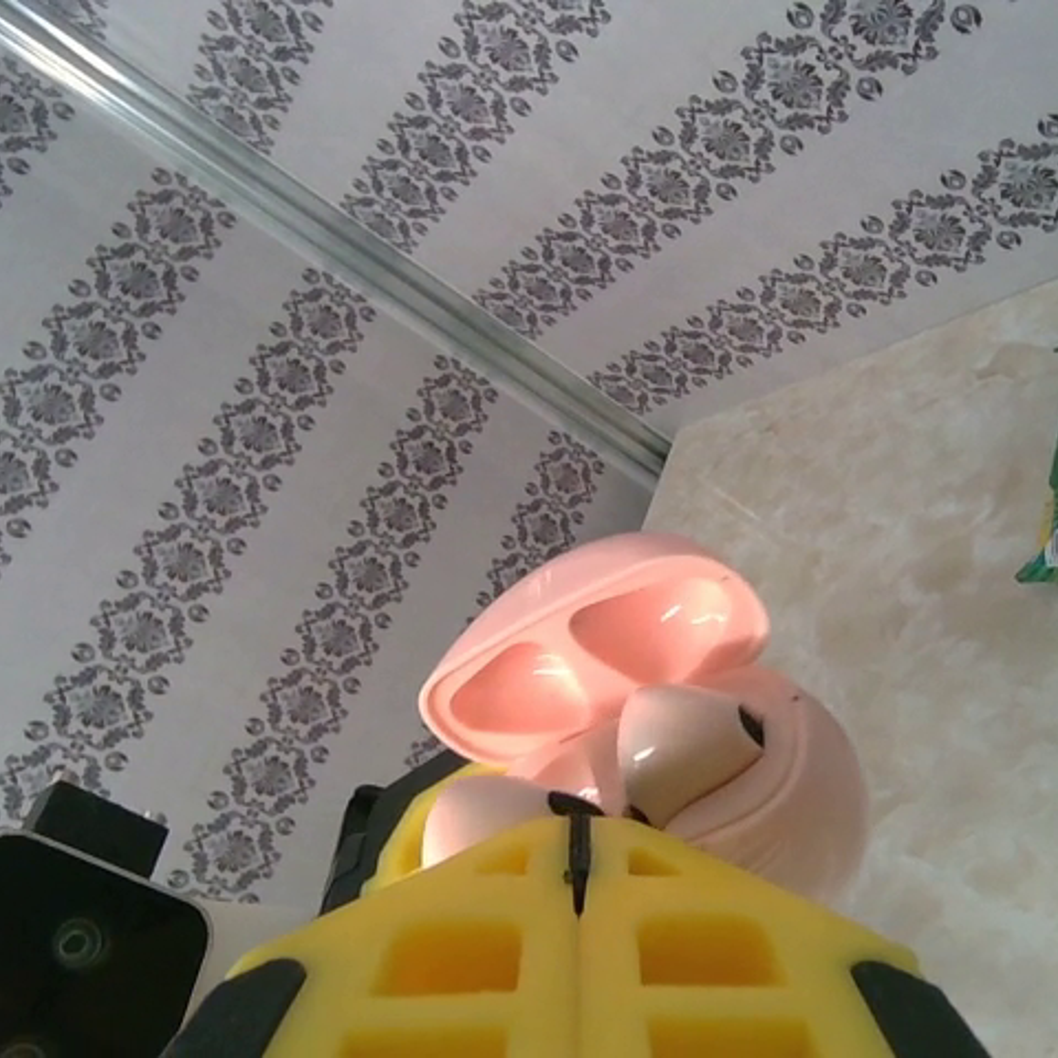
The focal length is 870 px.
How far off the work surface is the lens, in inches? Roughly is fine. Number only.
15
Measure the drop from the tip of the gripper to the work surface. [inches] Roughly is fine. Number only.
12
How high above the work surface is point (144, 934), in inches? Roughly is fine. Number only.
13
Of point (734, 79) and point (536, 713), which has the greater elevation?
point (536, 713)
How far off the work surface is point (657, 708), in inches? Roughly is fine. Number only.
13
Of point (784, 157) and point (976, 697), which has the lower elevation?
point (976, 697)
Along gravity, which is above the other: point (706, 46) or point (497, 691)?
point (497, 691)
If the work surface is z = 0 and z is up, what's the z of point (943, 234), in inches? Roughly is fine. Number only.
3
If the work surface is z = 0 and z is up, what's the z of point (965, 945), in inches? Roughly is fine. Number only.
0
